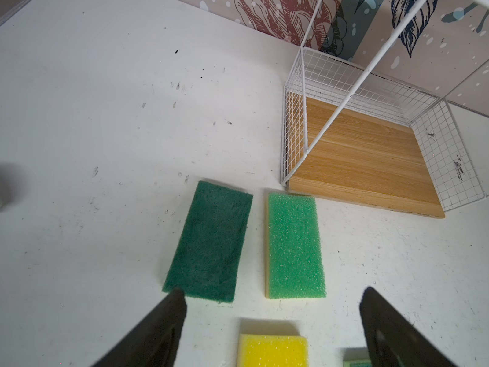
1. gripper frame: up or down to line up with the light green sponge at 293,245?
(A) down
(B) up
(A)
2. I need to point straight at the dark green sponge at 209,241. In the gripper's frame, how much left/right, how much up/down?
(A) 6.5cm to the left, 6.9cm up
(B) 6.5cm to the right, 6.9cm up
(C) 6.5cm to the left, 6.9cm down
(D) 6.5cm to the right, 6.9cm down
(C)
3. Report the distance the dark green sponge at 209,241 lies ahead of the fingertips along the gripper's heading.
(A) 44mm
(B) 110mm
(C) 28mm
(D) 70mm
(B)
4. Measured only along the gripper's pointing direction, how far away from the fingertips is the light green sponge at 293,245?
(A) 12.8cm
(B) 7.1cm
(A)
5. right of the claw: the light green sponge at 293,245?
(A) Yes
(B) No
(A)
